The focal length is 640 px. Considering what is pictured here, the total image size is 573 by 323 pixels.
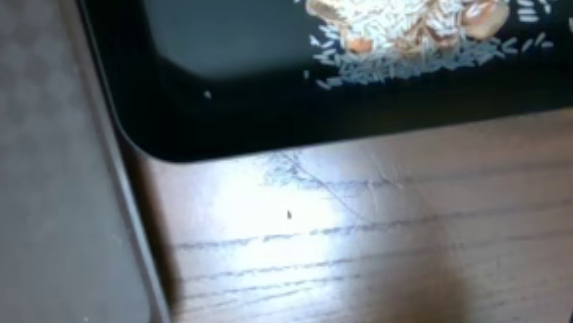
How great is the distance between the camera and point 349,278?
0.33m

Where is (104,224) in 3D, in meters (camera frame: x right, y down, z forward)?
(-0.093, 0.032, 0.319)

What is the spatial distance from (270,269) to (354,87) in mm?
106

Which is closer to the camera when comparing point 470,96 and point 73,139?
point 470,96

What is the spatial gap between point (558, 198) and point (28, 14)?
0.26 m

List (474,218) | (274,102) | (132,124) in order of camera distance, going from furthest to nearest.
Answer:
(474,218)
(274,102)
(132,124)

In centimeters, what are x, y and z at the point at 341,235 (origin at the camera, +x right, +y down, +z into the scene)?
(2.6, 3.6, 31.6)

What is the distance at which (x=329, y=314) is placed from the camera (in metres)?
0.34

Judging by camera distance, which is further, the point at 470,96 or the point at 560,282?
the point at 560,282

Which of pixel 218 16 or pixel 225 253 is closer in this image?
pixel 218 16

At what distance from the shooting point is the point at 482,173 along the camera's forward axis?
0.975 ft

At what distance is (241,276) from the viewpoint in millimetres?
330

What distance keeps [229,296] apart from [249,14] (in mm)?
150

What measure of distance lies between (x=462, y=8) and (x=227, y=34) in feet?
0.32

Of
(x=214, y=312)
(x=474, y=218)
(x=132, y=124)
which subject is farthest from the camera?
(x=214, y=312)

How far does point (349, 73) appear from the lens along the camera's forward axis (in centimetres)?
27.8

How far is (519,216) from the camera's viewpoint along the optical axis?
0.30 meters

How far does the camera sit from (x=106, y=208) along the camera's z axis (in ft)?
1.03

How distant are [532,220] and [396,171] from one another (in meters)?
0.07

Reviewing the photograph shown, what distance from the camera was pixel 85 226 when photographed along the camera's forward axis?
32.1cm

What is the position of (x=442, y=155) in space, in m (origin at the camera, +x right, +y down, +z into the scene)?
(0.070, -0.003, 0.295)

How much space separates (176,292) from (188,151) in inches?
4.02

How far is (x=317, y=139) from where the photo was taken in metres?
0.27
